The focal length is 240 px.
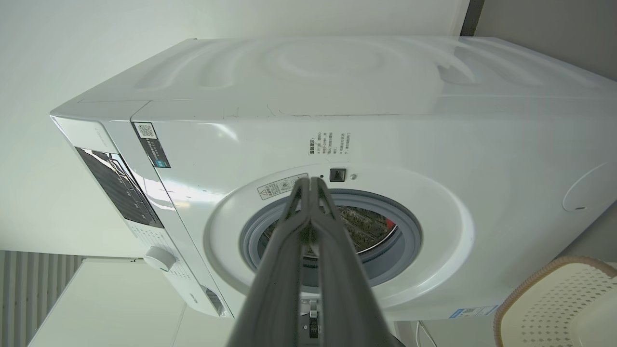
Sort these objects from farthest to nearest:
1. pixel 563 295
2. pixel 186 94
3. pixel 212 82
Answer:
pixel 563 295, pixel 212 82, pixel 186 94

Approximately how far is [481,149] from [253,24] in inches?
28.25

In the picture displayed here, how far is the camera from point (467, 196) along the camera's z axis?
33.9cm

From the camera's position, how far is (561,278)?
0.365 metres

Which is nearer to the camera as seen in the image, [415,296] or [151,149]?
[151,149]

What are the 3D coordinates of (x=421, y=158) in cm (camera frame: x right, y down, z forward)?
(14.2, -1.5, 29.6)

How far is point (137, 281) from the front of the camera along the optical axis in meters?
1.191

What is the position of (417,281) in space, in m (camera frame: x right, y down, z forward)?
(0.252, 0.254, 0.536)

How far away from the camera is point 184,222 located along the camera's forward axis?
38.4 centimetres

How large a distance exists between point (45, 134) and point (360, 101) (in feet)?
3.863

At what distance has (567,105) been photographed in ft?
0.924

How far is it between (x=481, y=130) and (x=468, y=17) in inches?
27.29

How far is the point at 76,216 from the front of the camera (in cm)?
110.4

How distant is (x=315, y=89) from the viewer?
0.327 metres

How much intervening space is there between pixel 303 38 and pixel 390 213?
51.3cm

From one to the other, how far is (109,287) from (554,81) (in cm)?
178.7

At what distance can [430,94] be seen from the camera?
30.7 centimetres

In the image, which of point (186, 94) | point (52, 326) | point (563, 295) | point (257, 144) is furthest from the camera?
point (52, 326)

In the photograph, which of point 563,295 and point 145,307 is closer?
point 563,295

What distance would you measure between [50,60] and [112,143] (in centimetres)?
78.3

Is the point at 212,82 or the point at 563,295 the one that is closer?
the point at 212,82

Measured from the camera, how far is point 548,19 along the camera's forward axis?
49.2 cm

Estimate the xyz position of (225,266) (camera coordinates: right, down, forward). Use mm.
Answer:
(-172, 203, 498)
